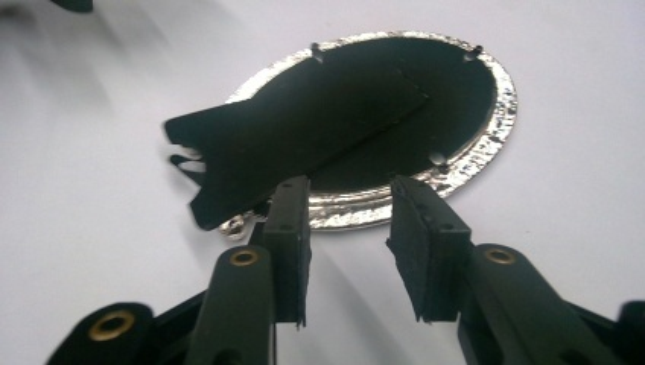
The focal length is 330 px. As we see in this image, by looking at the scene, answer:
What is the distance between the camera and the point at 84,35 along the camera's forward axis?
239 mm

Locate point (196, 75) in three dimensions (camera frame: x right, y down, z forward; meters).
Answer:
(-0.078, -0.067, 0.207)

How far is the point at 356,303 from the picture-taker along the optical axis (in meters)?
0.131

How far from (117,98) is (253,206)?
141 millimetres

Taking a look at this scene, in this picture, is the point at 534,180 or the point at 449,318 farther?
the point at 534,180

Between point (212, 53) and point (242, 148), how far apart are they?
0.325 feet

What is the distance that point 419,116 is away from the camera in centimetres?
17.7

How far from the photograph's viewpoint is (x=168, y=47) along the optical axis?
224mm

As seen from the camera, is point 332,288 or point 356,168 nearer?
point 332,288

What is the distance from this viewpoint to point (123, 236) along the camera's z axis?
0.149 m

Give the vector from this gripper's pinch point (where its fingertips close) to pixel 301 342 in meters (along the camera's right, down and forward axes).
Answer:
(-0.016, 0.054, 0.011)

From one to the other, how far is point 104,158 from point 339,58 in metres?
0.145

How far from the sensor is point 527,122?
0.178m

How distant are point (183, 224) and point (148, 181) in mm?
33

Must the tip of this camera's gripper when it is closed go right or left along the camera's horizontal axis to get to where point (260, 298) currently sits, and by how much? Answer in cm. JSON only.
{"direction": "left", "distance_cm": 1.9}

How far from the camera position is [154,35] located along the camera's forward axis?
0.233m

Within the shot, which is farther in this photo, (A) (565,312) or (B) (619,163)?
(B) (619,163)

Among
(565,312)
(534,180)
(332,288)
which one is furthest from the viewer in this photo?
(534,180)

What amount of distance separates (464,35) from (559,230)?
0.455 feet

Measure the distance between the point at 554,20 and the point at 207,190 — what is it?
0.250 meters

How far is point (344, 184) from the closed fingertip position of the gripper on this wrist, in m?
0.041

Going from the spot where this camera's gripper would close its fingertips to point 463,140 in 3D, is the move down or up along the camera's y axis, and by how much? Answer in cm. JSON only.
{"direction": "up", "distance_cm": 2.8}

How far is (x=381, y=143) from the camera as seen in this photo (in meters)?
0.168

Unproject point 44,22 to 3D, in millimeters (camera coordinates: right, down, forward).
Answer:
(-212, -122, 251)

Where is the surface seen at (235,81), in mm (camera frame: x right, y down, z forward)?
(-53, -61, 201)

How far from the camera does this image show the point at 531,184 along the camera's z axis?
158 millimetres

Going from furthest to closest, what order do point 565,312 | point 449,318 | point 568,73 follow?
point 568,73
point 449,318
point 565,312
